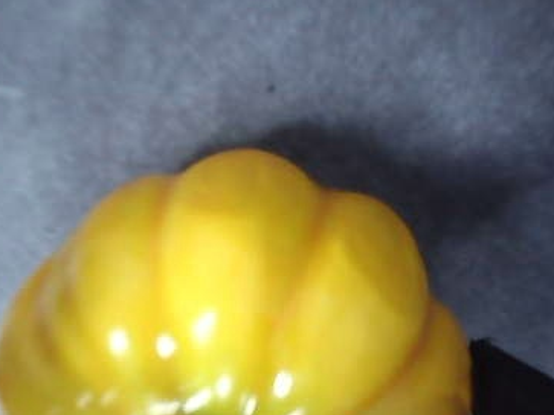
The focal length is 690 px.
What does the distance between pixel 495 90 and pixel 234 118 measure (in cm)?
5.1

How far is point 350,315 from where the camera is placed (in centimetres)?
9.7

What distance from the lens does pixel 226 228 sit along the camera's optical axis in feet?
0.327

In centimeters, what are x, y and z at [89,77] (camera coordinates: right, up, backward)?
(-4.0, 2.8, -14.2)

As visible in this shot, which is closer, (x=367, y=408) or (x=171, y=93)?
(x=367, y=408)

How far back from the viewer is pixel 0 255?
0.154 meters

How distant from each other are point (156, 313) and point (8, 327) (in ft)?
0.102

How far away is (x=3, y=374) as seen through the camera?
0.342 ft

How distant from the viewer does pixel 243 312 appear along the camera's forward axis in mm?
95

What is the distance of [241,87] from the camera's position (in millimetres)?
140

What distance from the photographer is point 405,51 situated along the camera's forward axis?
0.136 meters

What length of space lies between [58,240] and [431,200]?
8.1cm

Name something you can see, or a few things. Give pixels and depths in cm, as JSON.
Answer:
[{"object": "pumpkin", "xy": [222, 342], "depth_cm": 9.4}]

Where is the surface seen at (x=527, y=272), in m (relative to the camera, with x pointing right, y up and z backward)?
(0.050, -0.013, -0.144)

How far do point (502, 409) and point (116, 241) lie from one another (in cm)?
6.5

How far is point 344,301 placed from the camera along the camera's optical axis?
0.321 ft

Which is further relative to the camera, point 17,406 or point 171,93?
point 171,93
